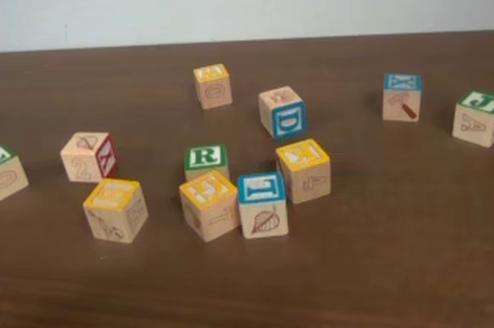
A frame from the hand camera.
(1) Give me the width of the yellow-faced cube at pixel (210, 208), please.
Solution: 0.038 m
